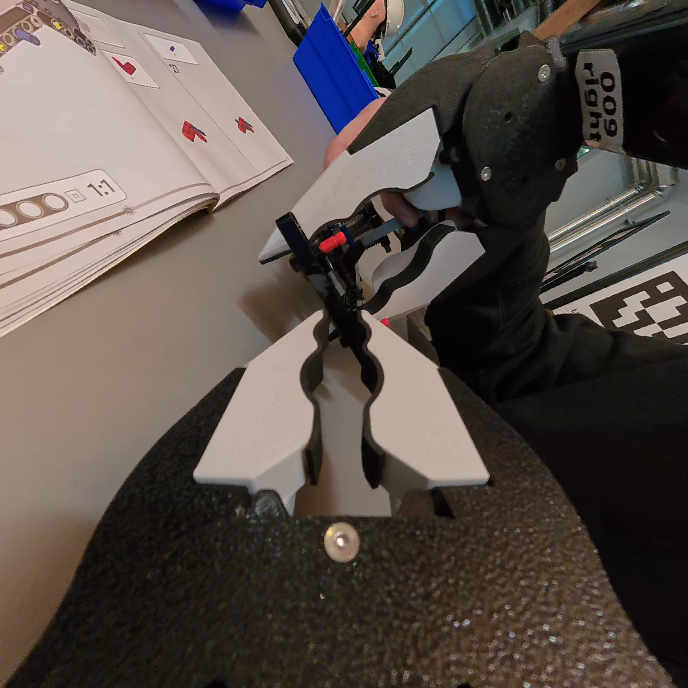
<question>Depth reading at the blue bin at (331, 74)? I need it in cm. Use a full sentence.</question>
<answer>The blue bin at (331, 74) has a depth from the camera of 58.9 cm.</answer>
<question>Estimate the camera's range to the beam at (297, 242). I need it in cm. Use a full sentence.</question>
<answer>From the look of it, the beam at (297, 242) is 12.9 cm from the camera.</answer>
<question>between pixel (643, 589) and pixel (239, 143) which is further from camera
Use a full sentence.</question>
<answer>Ranking pixel (643, 589) and pixel (239, 143) by depth, the farther comes out as pixel (239, 143).</answer>
<question>Is pixel (91, 194) more distant from the camera than 9.1 cm? (Y/N)</question>
<answer>Y</answer>
<question>When you look at this picture and think about how far things are from the camera, which would you say is nearer, pixel (195, 546) or pixel (224, 213)? Use a full sentence.</question>
<answer>Between pixel (195, 546) and pixel (224, 213), the one closer to the camera is pixel (195, 546).</answer>
<question>How far back from the lens is pixel (139, 291)? I need it in cm. Use a full sentence.</question>
<answer>The estimated depth of pixel (139, 291) from the camera is 12.9 cm.</answer>
<question>What's the camera depth reading for pixel (225, 658)? I need it in cm. Use a full sentence.</question>
<answer>In camera coordinates, pixel (225, 658) has a depth of 3.8 cm.</answer>
